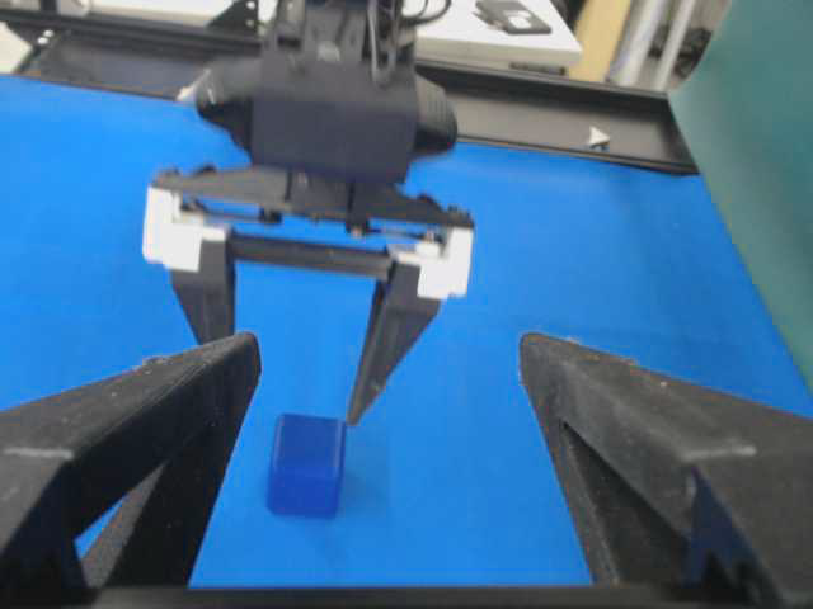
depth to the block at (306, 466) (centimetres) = 43
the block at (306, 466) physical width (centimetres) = 4
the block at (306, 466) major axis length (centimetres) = 5
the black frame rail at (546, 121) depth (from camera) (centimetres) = 88
